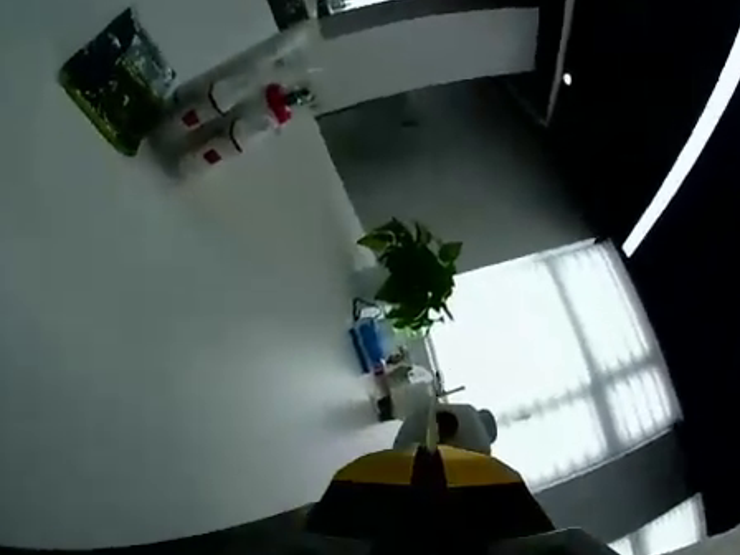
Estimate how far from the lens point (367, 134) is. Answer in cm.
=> 331
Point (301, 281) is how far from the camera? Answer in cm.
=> 63
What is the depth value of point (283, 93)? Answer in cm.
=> 30
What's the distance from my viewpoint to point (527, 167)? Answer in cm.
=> 282
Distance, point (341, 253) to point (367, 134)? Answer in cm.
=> 263
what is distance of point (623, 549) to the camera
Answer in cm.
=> 145
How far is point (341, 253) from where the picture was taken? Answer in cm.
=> 105
